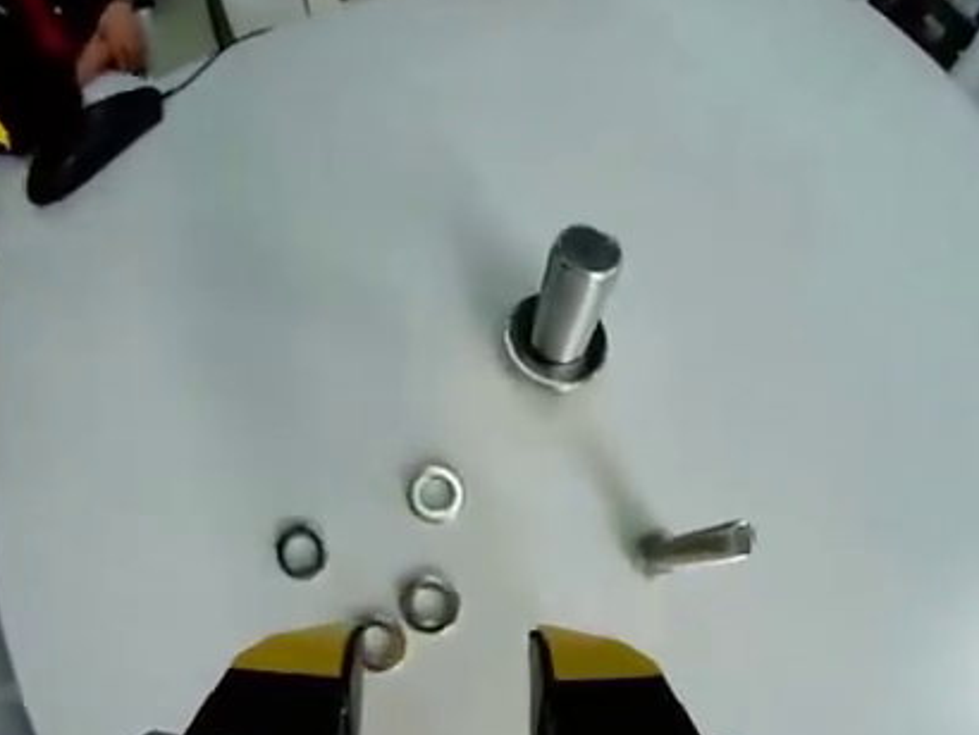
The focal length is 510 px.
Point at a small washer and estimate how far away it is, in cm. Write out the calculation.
Position in the image: (430, 602)
Edge pixels: (399, 603), (459, 603)
Size in pixels = 459 - 399 = 60 px
Physical size ≈ 1.9 cm
Distance = focal length * physical size / size in pixels = 510 * 1.9 / 60 = 16.1 cm
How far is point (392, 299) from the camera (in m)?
0.195
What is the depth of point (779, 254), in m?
0.192
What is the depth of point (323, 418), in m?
0.180
